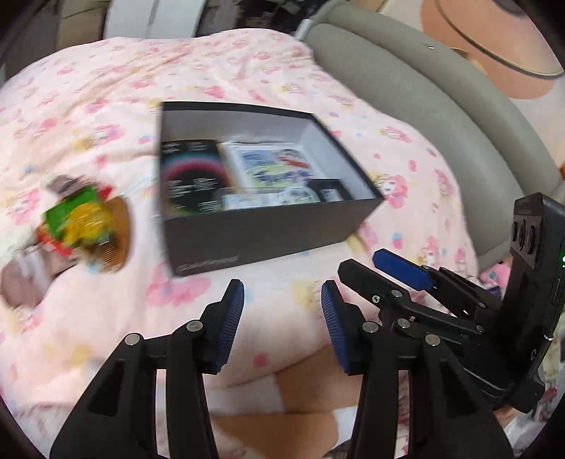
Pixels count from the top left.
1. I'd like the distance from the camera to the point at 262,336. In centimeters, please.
23.1 centimeters
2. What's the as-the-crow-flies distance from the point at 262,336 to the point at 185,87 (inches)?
23.7 inches
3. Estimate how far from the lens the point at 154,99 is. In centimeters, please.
38.1 centimeters
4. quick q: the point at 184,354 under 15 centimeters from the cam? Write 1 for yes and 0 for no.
1
